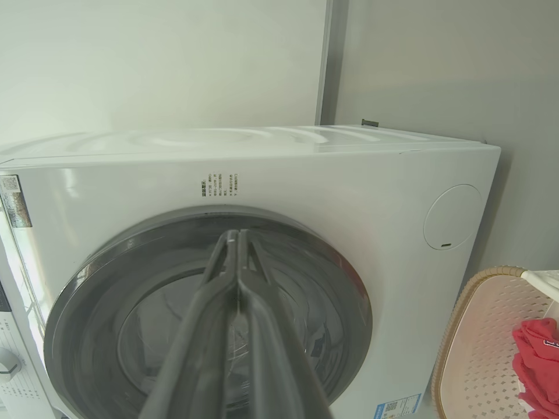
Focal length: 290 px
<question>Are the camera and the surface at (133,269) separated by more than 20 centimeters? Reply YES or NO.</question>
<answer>YES.</answer>
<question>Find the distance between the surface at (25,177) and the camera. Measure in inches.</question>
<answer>12.7 inches.</answer>
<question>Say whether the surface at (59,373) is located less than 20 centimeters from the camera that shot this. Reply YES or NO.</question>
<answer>NO.</answer>
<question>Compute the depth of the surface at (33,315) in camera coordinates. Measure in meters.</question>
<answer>0.389 meters.</answer>
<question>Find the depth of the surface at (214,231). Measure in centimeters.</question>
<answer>37.4 centimeters.</answer>
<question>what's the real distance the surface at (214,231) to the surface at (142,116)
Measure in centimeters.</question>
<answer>65.2 centimeters.</answer>
